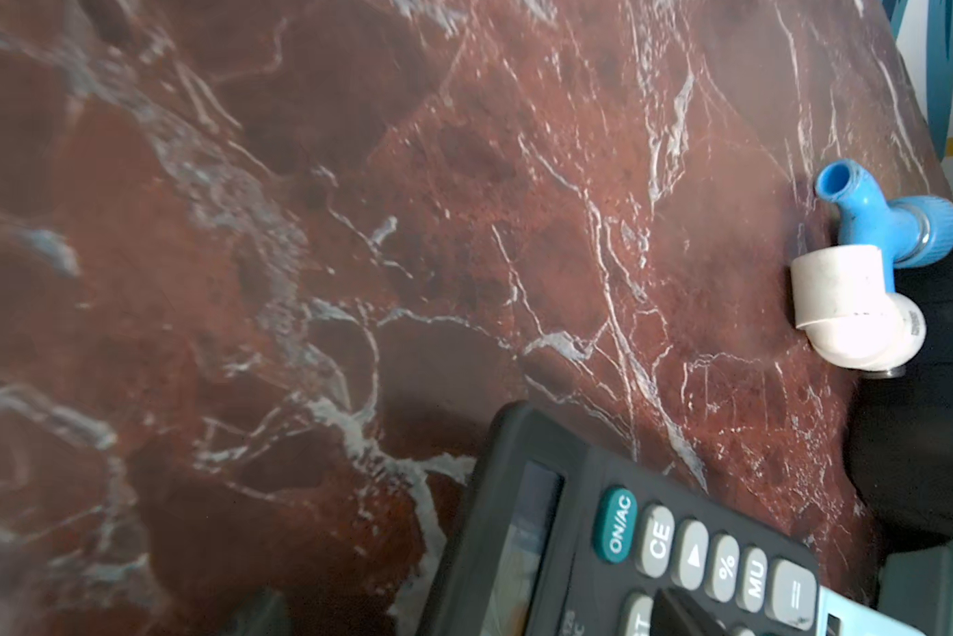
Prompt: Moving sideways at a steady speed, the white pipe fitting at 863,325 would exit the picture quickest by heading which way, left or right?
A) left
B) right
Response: B)

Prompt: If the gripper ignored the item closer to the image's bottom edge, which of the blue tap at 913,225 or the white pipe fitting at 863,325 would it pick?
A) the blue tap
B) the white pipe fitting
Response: A)

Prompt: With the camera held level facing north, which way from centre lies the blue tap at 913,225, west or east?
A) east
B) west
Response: A)

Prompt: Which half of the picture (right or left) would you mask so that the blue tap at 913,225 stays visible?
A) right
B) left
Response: B)

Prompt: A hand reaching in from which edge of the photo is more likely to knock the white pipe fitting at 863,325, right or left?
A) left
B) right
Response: B)

